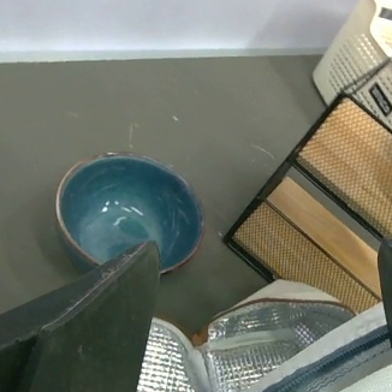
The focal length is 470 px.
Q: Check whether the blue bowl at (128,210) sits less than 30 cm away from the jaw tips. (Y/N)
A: N
